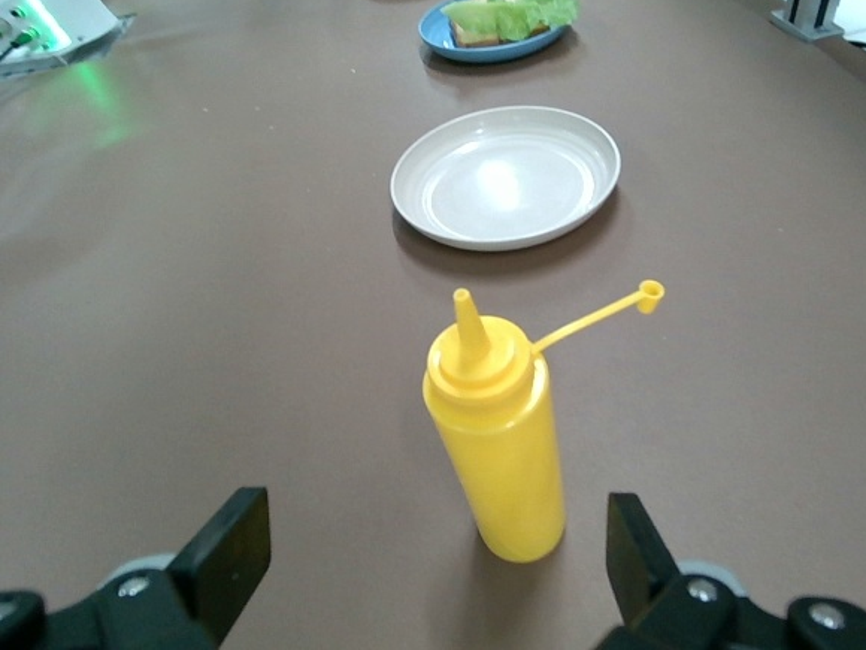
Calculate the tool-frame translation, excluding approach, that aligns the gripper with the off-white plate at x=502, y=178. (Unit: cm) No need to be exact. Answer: right: 3 cm; up: 12 cm
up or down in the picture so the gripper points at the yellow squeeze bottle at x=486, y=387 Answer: up
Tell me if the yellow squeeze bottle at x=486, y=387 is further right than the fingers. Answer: yes
